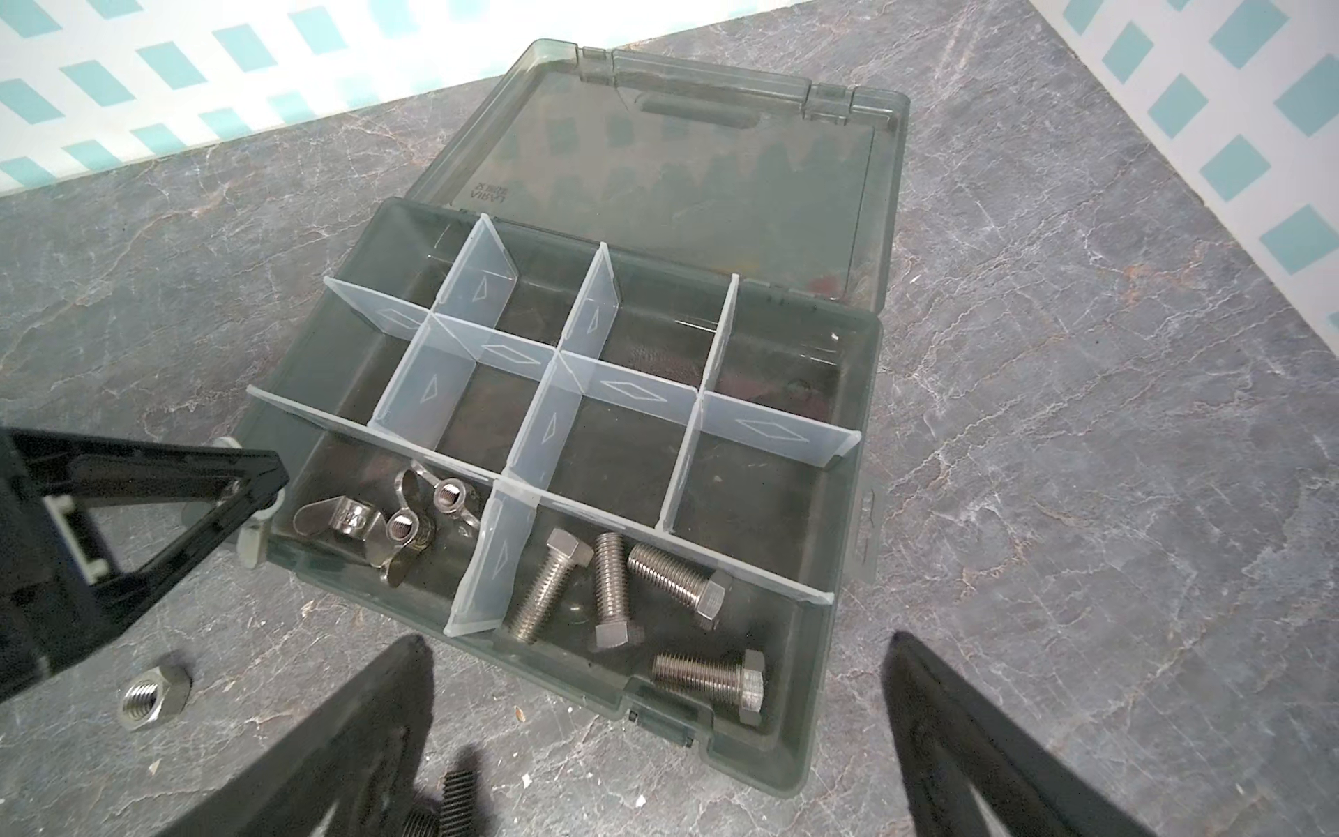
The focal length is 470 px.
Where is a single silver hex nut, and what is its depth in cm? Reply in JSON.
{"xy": [154, 698], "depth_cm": 23.4}
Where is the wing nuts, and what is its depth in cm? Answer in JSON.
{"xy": [391, 529], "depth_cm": 24.3}
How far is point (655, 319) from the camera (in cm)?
29.3
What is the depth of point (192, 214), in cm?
36.7
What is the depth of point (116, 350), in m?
0.324
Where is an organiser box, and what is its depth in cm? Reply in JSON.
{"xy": [841, 559], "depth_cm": 19.4}
